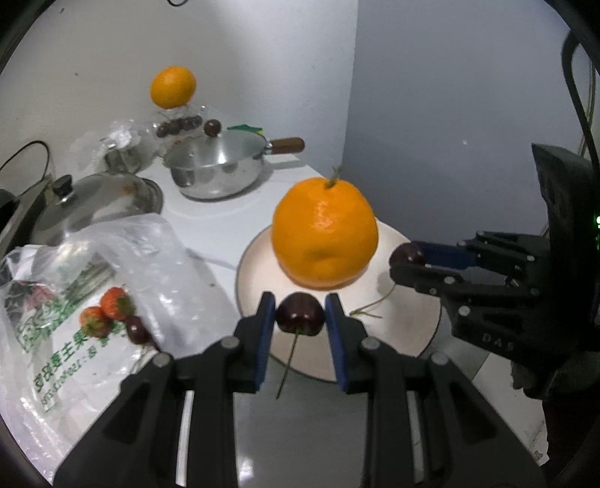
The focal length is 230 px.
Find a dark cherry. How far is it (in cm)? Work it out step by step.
Location: (300, 312)
Endpoints: (298, 330), (304, 292)
Span in pixels = √((304 - 298)² + (330 - 292)²) = 38 px
True span ≈ 2.0 cm
Depth = focal length × true span / span in pixels = 230 × 2.0 / 38 = 12.1 cm
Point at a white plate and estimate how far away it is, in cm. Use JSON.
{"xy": [407, 324], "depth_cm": 17.7}
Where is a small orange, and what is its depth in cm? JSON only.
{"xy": [173, 85], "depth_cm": 29.9}
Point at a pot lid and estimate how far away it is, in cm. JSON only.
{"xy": [126, 193], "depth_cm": 26.7}
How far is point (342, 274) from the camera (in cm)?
17.6
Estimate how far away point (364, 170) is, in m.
0.510
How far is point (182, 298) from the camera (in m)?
0.140
